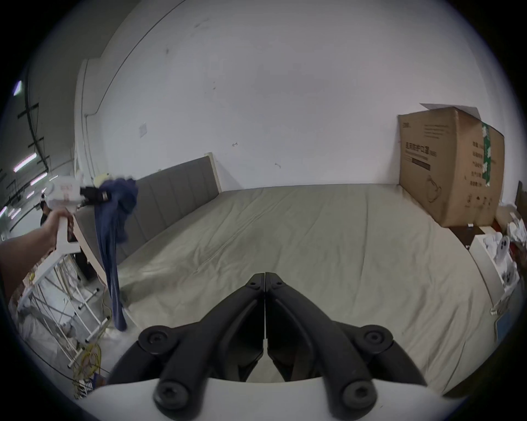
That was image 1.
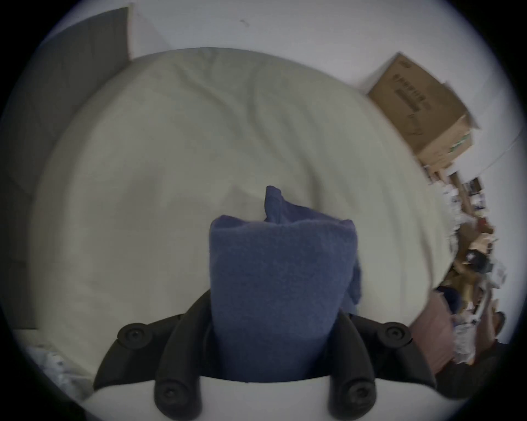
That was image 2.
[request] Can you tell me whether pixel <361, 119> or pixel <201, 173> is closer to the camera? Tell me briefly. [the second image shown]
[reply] That would be pixel <201, 173>.
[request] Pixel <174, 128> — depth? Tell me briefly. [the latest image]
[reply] Looks like 0.22 meters.
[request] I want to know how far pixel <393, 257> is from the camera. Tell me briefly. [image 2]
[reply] Close to 0.24 meters.
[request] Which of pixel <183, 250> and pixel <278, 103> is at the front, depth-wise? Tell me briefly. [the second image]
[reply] That would be pixel <183, 250>.
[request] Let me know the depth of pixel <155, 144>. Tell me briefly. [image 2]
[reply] Depth: 0.21 meters.
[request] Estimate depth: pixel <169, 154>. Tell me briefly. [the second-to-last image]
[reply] Around 1.50 meters.
